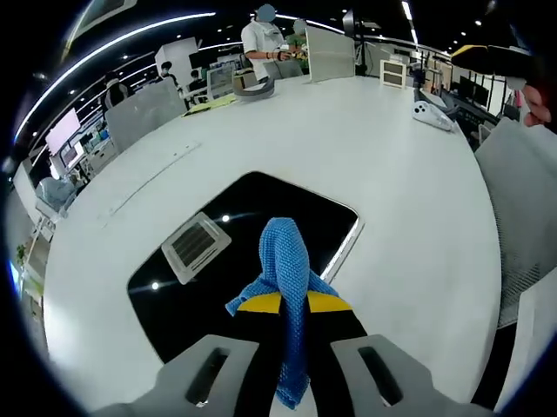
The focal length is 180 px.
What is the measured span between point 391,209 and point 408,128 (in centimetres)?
31.0

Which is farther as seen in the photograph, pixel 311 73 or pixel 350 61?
pixel 350 61

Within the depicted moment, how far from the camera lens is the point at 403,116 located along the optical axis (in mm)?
401

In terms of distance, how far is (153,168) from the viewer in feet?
1.09

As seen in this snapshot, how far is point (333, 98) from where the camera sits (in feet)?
1.75

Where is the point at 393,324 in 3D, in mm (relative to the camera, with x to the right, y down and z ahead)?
(81, 87, 106)

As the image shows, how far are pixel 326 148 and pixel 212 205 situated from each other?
0.643ft

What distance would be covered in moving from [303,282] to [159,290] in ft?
0.47

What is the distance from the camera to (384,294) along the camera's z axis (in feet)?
0.41

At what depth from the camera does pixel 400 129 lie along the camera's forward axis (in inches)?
13.25

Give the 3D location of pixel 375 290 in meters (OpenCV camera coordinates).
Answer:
(0.071, 0.064, 0.129)

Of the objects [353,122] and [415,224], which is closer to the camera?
[415,224]

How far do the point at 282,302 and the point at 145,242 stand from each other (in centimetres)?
20.6

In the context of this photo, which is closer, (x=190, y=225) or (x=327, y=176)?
(x=190, y=225)

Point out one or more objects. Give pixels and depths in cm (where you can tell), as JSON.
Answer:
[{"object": "ceiling vent", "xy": [197, 247], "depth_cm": 17.0}, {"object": "mirror", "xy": [209, 295]}, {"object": "blue cleaning cloth", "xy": [285, 261], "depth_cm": 11.5}, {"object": "person", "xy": [265, 43]}, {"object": "white worktop", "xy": [348, 139], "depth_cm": 30.2}]

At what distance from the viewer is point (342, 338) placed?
0.06 meters

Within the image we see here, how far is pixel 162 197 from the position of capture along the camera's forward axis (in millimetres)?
247

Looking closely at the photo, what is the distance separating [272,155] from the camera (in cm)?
28.4
